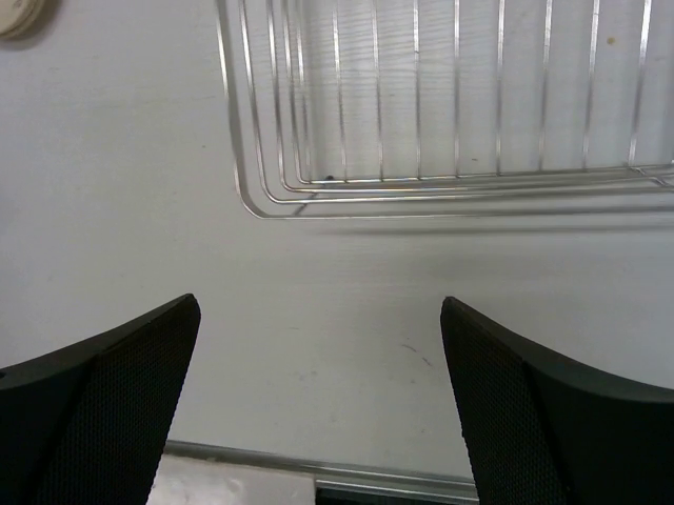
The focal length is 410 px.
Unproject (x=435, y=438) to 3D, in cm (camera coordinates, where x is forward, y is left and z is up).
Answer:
(41.1, -9.8, -18.0)

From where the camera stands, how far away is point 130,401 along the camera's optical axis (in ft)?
0.328

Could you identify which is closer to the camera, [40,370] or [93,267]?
[40,370]

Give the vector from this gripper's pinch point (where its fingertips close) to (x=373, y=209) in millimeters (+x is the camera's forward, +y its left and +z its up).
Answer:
(218, -38, 60)

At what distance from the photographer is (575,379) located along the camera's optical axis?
0.249 feet

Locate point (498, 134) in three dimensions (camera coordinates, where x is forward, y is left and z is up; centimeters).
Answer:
(32.8, -12.9, 10.0)

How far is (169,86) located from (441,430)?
42.5 centimetres

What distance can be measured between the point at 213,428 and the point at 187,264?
0.199 m

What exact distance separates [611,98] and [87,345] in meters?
0.364

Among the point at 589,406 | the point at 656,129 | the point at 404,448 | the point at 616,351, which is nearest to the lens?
the point at 589,406

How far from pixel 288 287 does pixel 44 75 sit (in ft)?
1.079

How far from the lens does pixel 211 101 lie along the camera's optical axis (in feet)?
1.244

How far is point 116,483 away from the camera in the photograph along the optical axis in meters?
0.094

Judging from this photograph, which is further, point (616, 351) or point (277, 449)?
point (277, 449)

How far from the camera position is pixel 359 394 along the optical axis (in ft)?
1.375

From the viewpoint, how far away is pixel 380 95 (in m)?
0.343

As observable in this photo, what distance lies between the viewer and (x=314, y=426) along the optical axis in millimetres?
443

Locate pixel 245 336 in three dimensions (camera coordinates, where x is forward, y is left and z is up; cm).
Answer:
(43.5, 9.6, -8.1)

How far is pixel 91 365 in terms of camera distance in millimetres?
85

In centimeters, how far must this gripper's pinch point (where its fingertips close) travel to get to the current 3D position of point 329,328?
26.4

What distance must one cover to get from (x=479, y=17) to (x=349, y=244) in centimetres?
20.9

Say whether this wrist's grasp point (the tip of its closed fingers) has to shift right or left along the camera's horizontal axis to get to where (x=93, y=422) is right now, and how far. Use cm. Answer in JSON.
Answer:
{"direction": "left", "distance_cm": 4.5}

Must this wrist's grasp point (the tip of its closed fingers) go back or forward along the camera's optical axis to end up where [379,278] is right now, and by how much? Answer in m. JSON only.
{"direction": "forward", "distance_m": 0.233}

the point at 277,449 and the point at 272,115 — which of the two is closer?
the point at 272,115

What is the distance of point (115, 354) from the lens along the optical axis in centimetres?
9.3

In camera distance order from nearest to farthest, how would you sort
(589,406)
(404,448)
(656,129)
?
(589,406) < (656,129) < (404,448)

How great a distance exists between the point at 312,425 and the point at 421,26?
0.394m
